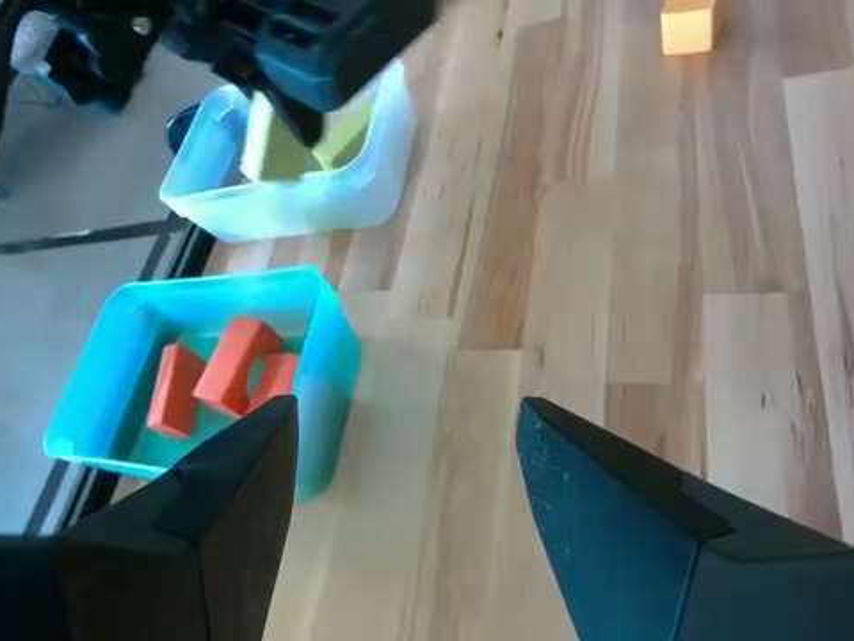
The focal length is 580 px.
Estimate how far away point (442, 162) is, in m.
0.421
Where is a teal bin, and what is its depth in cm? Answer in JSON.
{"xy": [157, 312], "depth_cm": 42.7}
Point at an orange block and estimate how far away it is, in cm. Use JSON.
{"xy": [180, 365], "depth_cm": 40.0}
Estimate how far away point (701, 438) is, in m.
0.257
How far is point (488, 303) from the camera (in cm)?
34.4
